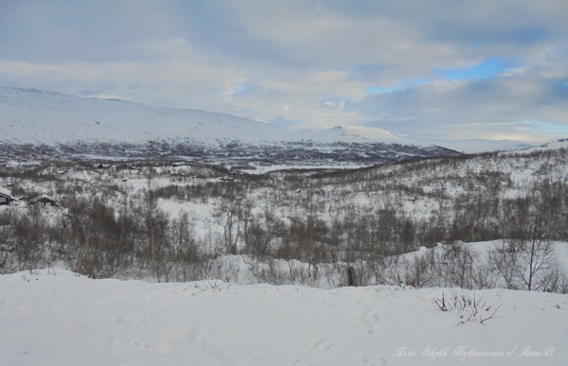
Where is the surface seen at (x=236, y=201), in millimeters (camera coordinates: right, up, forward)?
(-7959, -3152, 62719)

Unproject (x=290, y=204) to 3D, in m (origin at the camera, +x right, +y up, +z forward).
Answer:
(1.03, -3.65, 63.09)

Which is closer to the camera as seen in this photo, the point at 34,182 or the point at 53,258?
the point at 53,258

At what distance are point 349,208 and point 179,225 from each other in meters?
28.3

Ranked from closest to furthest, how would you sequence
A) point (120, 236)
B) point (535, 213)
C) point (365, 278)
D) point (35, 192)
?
point (365, 278) < point (120, 236) < point (535, 213) < point (35, 192)

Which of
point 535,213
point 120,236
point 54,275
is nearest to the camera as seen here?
point 54,275

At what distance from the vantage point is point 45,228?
109ft

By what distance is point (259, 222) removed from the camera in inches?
1940

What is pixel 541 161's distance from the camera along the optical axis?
7300 cm

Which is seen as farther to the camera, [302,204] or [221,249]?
[302,204]

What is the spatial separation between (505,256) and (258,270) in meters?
17.4

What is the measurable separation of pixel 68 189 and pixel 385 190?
54.2 metres

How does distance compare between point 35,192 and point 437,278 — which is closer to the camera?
point 437,278

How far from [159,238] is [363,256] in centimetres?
1784

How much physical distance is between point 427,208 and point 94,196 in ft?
165

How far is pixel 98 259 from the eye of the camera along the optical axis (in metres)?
27.5

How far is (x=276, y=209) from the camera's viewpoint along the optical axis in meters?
60.0

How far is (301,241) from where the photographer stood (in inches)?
1441

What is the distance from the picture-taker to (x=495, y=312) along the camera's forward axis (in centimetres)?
858

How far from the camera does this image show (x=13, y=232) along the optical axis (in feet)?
99.0

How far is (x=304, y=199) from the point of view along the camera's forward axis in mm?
67062

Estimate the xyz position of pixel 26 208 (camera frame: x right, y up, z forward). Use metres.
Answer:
(-29.00, -2.88, 42.50)

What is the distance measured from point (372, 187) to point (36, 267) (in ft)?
194
